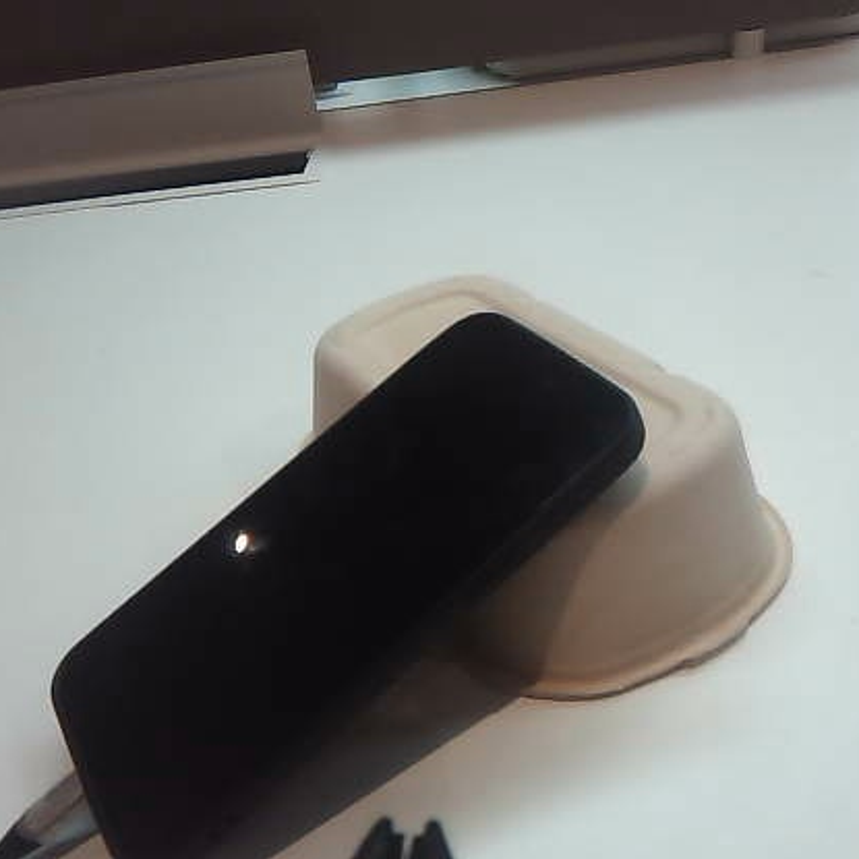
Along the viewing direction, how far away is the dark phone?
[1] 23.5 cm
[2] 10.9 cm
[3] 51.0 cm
1
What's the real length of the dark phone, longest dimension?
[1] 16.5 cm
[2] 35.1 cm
1
